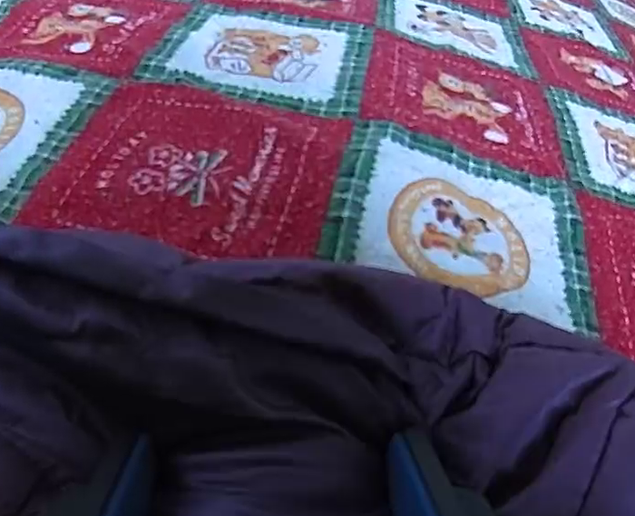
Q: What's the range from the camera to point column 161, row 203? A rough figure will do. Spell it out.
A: sixteen centimetres
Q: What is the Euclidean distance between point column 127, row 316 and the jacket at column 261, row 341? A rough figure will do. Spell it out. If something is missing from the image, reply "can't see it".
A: three centimetres
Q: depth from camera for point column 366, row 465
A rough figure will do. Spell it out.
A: ten centimetres
